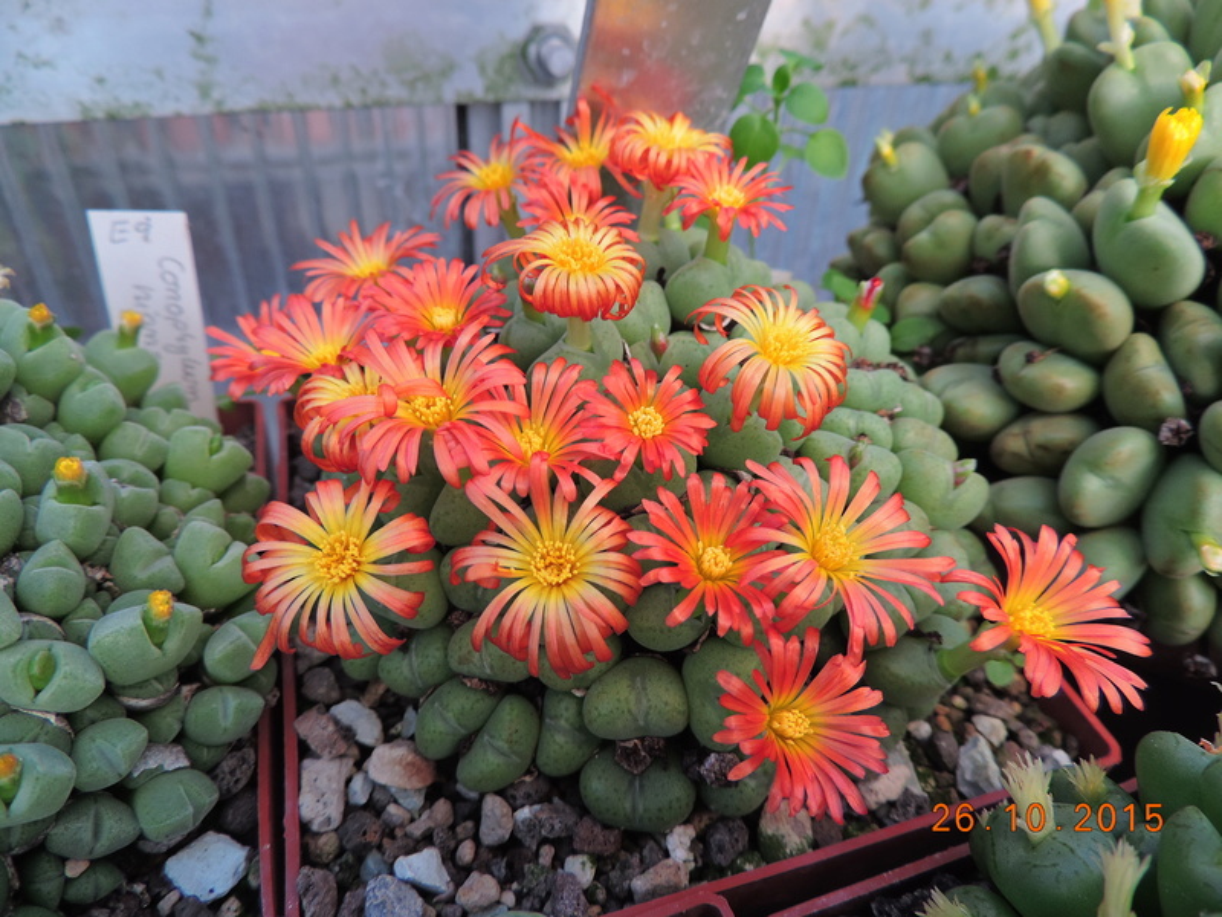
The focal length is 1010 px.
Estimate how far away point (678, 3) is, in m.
0.154
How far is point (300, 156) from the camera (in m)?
0.198
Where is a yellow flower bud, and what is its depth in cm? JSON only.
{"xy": [1170, 144], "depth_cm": 14.2}
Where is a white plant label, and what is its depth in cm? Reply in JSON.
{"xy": [158, 292], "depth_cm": 17.4}
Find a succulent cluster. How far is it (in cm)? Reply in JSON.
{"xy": [640, 492], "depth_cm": 12.7}
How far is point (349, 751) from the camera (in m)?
0.143
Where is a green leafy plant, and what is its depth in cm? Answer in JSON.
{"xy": [799, 107], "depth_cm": 18.6}
